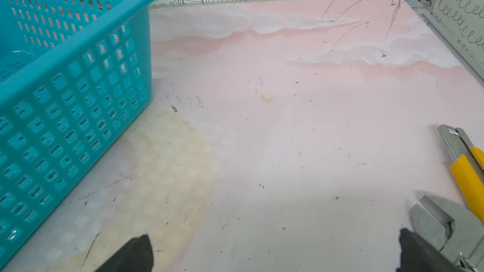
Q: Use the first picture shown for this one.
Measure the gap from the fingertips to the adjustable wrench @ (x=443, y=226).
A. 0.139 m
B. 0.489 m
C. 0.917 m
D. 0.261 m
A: A
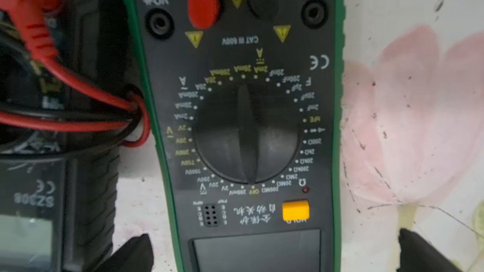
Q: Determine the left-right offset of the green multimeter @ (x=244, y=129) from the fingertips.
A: left 0.011 m
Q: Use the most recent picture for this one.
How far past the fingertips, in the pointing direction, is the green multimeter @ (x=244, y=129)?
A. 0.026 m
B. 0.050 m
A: A
